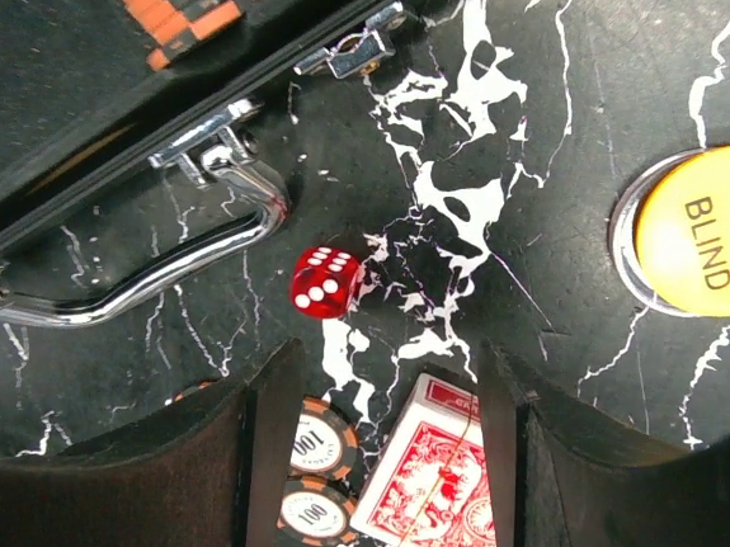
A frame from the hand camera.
The camera depth at the red die is 167 mm.
To line the gripper up with the red die, it needs to move 19 mm left.
The chrome handle lies roughly 127 mm from the fingertips.
